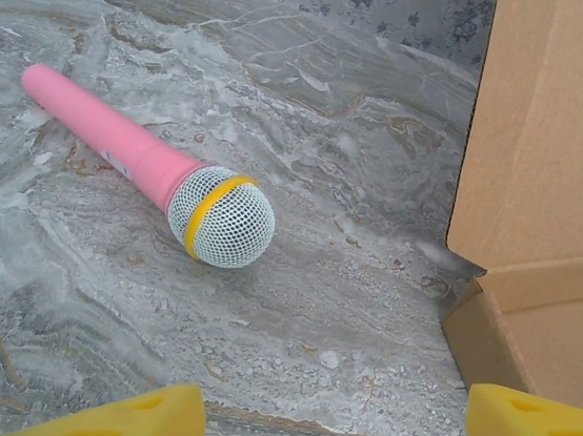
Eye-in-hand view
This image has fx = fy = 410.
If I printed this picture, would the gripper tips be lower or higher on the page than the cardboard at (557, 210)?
Lower
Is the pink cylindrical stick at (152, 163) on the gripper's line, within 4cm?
No
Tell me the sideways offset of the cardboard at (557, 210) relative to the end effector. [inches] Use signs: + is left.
-4.9
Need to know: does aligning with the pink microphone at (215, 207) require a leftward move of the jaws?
Yes
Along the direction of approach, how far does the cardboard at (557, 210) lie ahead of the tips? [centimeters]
15.0
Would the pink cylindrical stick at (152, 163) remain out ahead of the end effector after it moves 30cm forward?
No
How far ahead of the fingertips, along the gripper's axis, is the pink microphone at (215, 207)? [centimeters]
12.2
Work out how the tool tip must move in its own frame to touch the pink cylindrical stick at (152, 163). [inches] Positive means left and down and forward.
[3.8, -0.8, 5.8]
